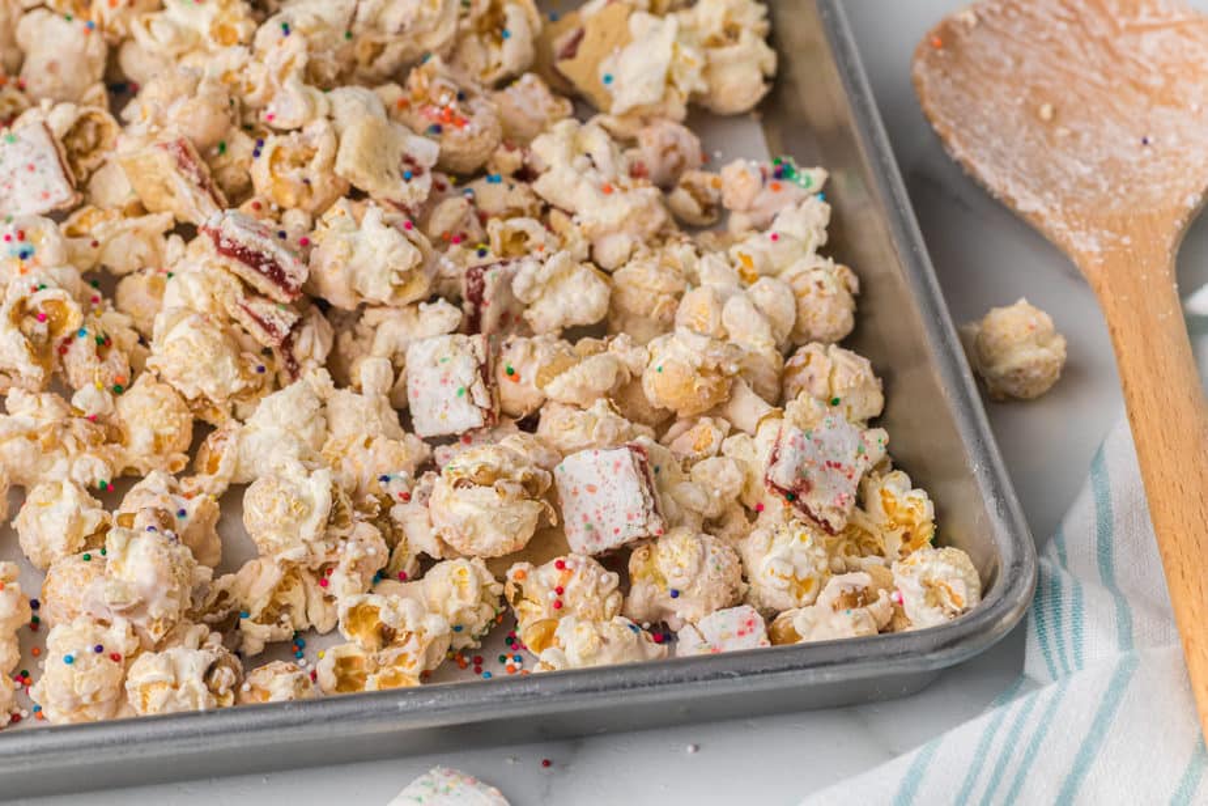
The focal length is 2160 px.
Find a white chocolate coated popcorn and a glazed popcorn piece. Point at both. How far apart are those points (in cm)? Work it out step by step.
White chocolate coated popcorn: at (598, 644), depth: about 51.2 cm
Glazed popcorn piece: at (383, 645), depth: about 52.0 cm
Gap across the image: about 5.2 cm
Depth gap = 52.0 - 51.2 = 0.8 cm
Distance = sqrt(gap across the image^2 + depth gap^2) = sqrt(5.2^2 + 0.8^2) = 5.3 cm
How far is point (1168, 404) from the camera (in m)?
0.562
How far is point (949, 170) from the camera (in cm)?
66.1
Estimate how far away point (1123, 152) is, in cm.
63.2
